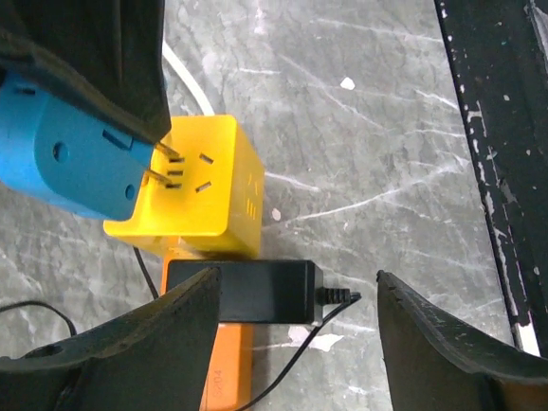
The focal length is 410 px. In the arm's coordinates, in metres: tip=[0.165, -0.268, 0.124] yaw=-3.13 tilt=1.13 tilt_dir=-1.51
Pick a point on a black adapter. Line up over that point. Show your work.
Black adapter: at (275, 293)
Going straight down, the gripper lands at: (310, 289)
Error right in the picture ≈ -0.016 m
Error up in the picture ≈ -0.002 m
Picture right, in the arm's axes = (cos(yaw), sin(yaw)) = (cos(-3.13), sin(-3.13)) = (-1.000, -0.012)
Picture up, in the arm's axes = (-sin(yaw), cos(yaw)) = (0.012, -1.000)
Move = error right * picture right + error up * picture up = -0.016 * (-1.000, -0.012) + (-0.002) * (0.012, -1.000) = (0.016, 0.002) m
Goal = tip + move = (0.165, -0.268) + (0.016, 0.002) = (0.181, -0.266) m
Distance to move = sqrt(0.016^2 + 0.002^2) = 0.016 m
Lined up to begin with (within 0.02 m)? 0.016 < 0.02, so yes
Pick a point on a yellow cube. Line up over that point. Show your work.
Yellow cube: at (199, 213)
Going straight down, the gripper lands at: (310, 289)
Error right in the picture ≈ -0.048 m
Error up in the picture ≈ 0.032 m
Picture right, in the arm's axes = (cos(yaw), sin(yaw)) = (cos(-3.13), sin(-3.13)) = (-1.000, -0.012)
Picture up, in the arm's axes = (-sin(yaw), cos(yaw)) = (0.012, -1.000)
Move = error right * picture right + error up * picture up = -0.048 * (-1.000, -0.012) + 0.032 * (0.012, -1.000) = (0.048, -0.031) m
Goal = tip + move = (0.165, -0.268) + (0.048, -0.031) = (0.213, -0.299) m
Distance to move = sqrt(0.048^2 + (-0.031)^2) = 0.057 m
Lined up to begin with (within 0.02 m)? 0.057 >= 0.02, so no
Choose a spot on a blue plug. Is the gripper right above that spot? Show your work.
Blue plug: at (63, 156)
Going straight down, the gripper lands at: (310, 289)
Error right in the picture ≈ -0.066 m
Error up in the picture ≈ 0.031 m
Picture right, in the arm's axes = (cos(yaw), sin(yaw)) = (cos(-3.13), sin(-3.13)) = (-1.000, -0.012)
Picture up, in the arm's axes = (-sin(yaw), cos(yaw)) = (0.012, -1.000)
Move = error right * picture right + error up * picture up = -0.066 * (-1.000, -0.012) + 0.031 * (0.012, -1.000) = (0.066, -0.030) m
Goal = tip + move = (0.165, -0.268) + (0.066, -0.030) = (0.231, -0.298) m
Distance to move = sqrt(0.066^2 + (-0.030)^2) = 0.072 m
Lined up (within 0.02 m)? 0.072 >= 0.02, so no
